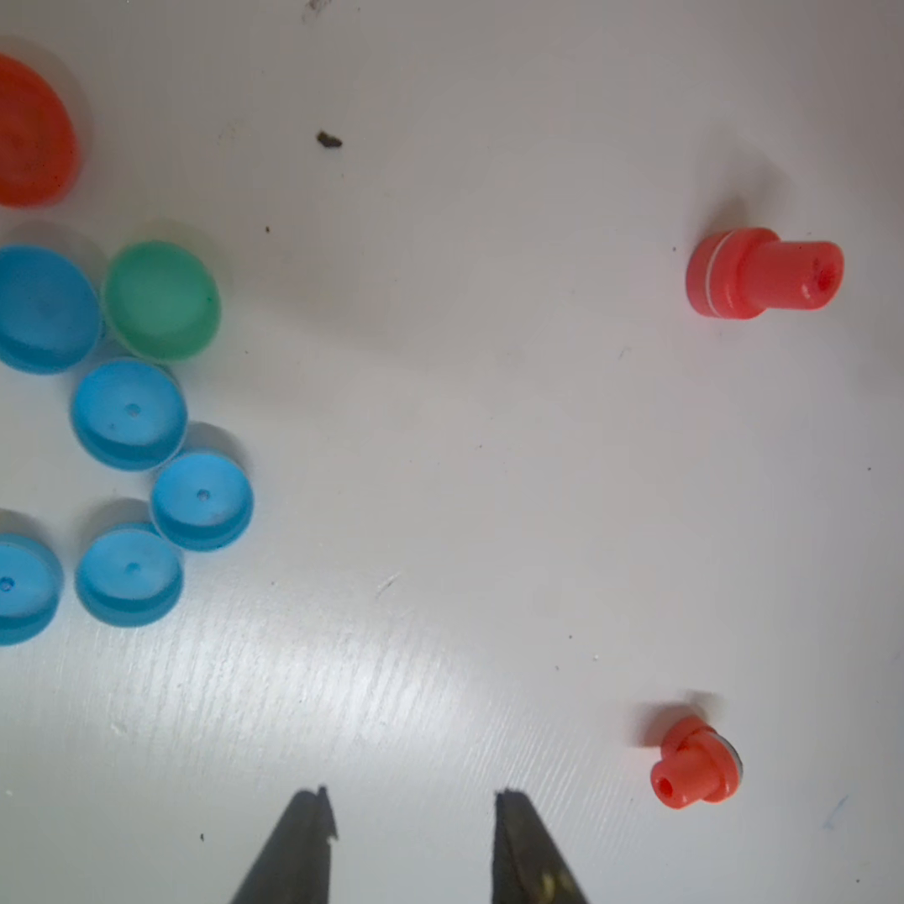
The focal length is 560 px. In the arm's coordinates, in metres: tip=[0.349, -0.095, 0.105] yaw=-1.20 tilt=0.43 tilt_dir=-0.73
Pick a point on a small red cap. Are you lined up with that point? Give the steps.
Small red cap: at (2, 138)
Going straight down, the gripper lands at: (302, 597)
Offset right in the image ≈ -0.058 m
Offset up in the image ≈ 0.111 m
Image right, in the arm's axes = (cos(yaw), sin(yaw)) = (cos(-1.20), sin(-1.20)) = (0.362, -0.932)
Image up, in the arm's axes = (-sin(yaw), cos(yaw)) = (0.932, 0.362)
Move = offset right × image right + offset up × image up = -0.058 × (0.362, -0.932) + 0.111 × (0.932, 0.362) = (0.082, 0.094) m
Goal = tip + move = (0.349, -0.095) + (0.082, 0.094) = (0.431, -0.001) m
Length of the move = √(0.082² + 0.094²) = 0.125 m
Lined up (within 0.02 m)? 0.125 ≥ 0.02, so no
